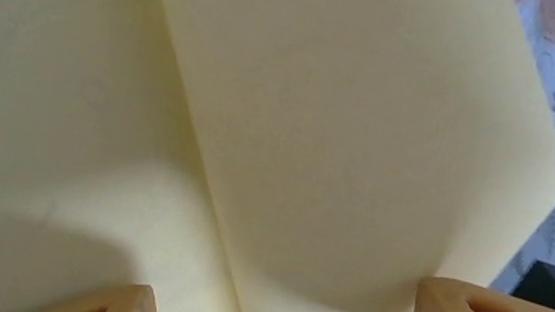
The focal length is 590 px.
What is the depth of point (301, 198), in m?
0.099
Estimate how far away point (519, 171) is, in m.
0.106
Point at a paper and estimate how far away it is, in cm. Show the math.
Location: (375, 125)
Endpoints: (187, 87), (512, 4)
Apparent size = sqrt((512 - 187)**2 + (87 - 4)**2) = 335 px
Actual size ~ 5.6 cm
Depth = focal length * actual size / apparent size = 590 * 5.6 / 335 = 9.9 cm
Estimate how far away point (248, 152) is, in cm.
9.7
